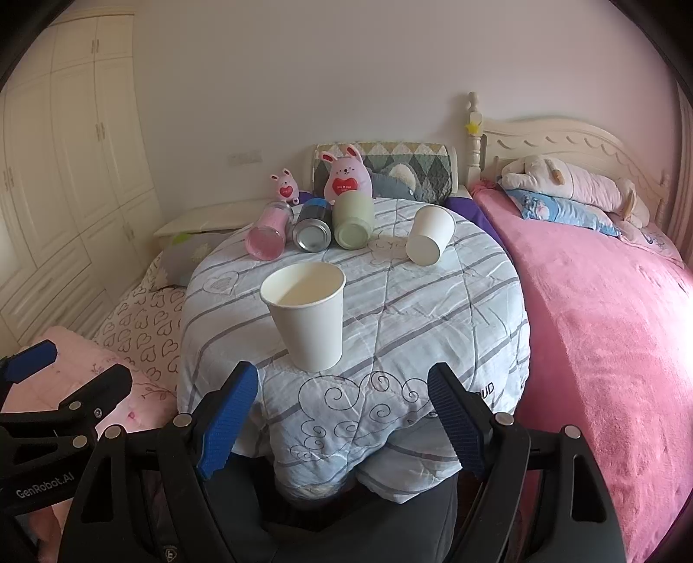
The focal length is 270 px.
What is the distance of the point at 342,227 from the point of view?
40.6 cm

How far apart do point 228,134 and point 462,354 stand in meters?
1.683

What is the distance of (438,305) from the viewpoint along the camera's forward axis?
11.81 inches

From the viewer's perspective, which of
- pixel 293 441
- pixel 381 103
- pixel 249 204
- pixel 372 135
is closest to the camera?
pixel 293 441

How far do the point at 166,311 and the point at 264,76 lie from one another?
52.01 inches

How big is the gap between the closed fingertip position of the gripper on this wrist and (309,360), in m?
0.110

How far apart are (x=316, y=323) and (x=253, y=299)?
0.557 ft

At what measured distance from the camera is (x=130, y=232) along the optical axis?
4.814ft

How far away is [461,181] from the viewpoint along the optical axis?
46.98 inches

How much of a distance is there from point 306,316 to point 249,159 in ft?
5.087

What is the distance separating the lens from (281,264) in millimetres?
406

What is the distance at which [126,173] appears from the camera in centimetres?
130.7

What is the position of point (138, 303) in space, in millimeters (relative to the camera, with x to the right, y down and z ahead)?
(-1060, 37, 1104)

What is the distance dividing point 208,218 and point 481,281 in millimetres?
1553

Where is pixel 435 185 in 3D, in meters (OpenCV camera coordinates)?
(0.421, -0.496, 1.071)

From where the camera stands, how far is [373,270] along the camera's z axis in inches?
14.72

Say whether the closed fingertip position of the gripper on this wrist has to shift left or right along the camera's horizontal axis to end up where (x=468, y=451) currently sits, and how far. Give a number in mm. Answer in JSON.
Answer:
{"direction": "right", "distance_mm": 40}

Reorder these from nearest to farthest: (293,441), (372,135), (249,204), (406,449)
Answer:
(293,441), (406,449), (372,135), (249,204)

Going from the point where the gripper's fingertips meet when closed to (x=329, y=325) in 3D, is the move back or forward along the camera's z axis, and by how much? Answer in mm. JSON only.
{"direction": "forward", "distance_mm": 85}

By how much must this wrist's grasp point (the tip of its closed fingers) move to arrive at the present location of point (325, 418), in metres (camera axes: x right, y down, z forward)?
(-0.017, 0.079, 0.108)

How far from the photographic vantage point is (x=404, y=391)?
22.9 centimetres

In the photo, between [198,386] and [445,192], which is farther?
[445,192]

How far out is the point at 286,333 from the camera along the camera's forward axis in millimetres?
216

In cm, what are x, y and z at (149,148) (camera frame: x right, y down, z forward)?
(-144.9, -112.0, 139.2)

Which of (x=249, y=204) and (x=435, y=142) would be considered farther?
(x=249, y=204)

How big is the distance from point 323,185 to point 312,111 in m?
0.449

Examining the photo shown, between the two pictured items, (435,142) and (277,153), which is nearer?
(435,142)
